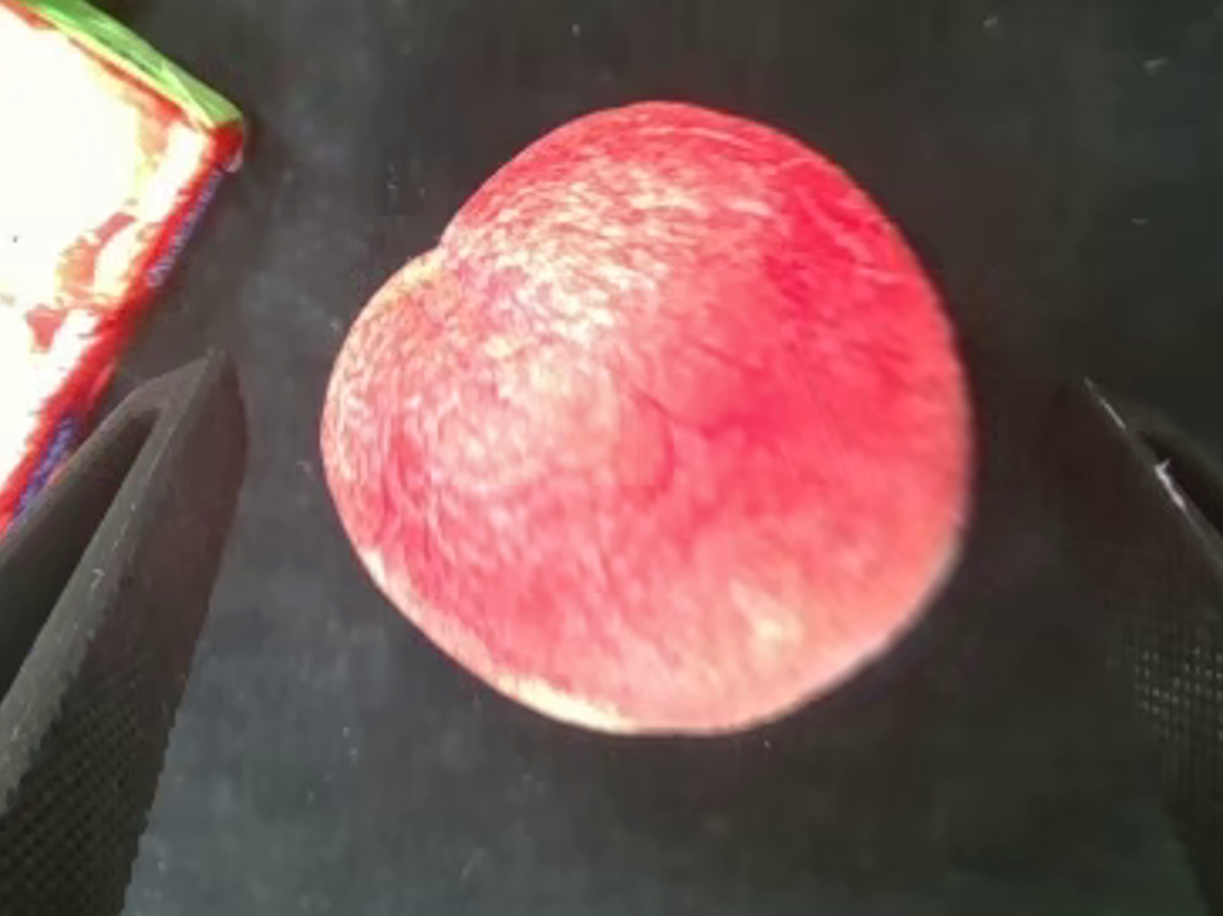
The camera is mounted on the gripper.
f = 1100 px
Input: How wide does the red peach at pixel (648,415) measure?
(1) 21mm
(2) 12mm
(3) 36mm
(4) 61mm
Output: 4
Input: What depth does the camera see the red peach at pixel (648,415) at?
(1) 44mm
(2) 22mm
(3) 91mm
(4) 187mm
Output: 3
